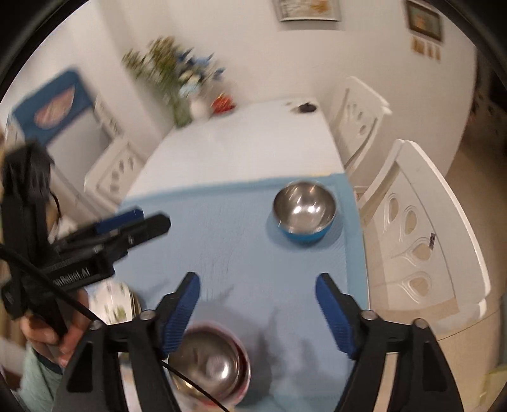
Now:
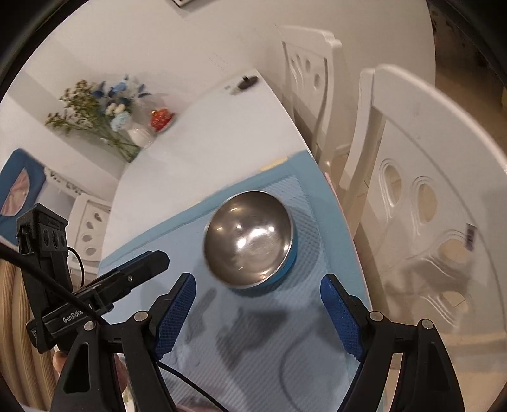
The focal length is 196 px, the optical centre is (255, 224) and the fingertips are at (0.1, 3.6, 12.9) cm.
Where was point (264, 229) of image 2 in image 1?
[314, 209]
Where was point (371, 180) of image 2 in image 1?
[379, 205]
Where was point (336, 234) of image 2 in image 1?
[354, 234]
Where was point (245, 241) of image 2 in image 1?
[299, 210]
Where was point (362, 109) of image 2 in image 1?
[388, 161]
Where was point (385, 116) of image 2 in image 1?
[400, 169]
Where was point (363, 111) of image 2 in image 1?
[389, 162]
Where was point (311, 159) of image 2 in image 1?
[346, 181]
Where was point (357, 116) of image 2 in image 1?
[384, 163]
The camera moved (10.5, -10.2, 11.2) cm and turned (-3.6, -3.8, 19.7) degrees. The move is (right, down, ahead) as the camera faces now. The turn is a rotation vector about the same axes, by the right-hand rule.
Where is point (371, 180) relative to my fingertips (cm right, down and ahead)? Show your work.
Match in image 1: (379, 205)
Lens distortion: too large to triangulate
Estimated depth: about 25.1 cm
Right of the camera: about 17.5 cm
Down from the camera: about -6.7 cm
Offset = (right, down, depth) - fingertips = (17.5, -6.7, 25.1) - (0.1, 3.6, 12.9) = (17.4, -10.3, 12.2) cm
If I closed now, would that point be between the fingertips? no
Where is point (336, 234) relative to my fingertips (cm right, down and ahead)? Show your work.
Match in image 1: (354, 234)
Lens distortion: too large to triangulate
Estimated depth: about 22.8 cm
Right of the camera: about 10.1 cm
Down from the camera: about 1.2 cm
Offset = (right, down, depth) - fingertips = (10.1, 1.2, 22.8) - (0.1, 3.6, 12.9) = (10.0, -2.4, 9.9) cm
If I closed now, would that point be between the fingertips? no
